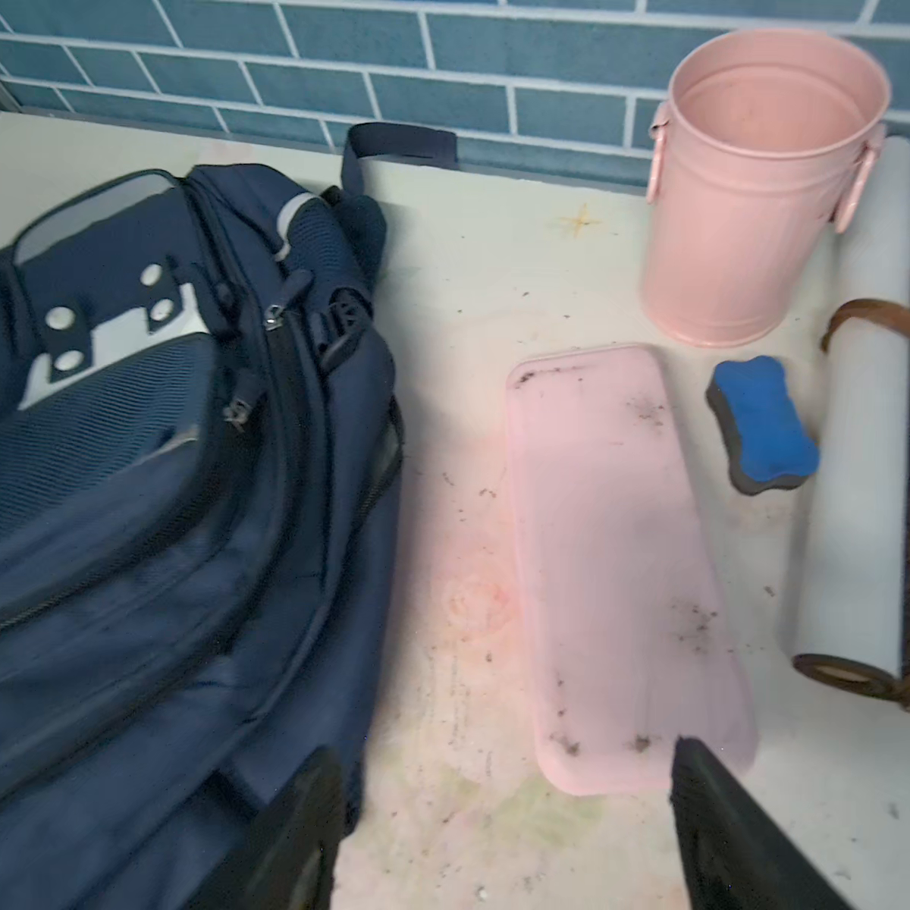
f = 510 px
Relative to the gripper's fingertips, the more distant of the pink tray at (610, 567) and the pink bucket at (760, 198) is the pink bucket.
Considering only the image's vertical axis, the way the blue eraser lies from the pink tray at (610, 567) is up.
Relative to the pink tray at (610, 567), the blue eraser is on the right in the image.
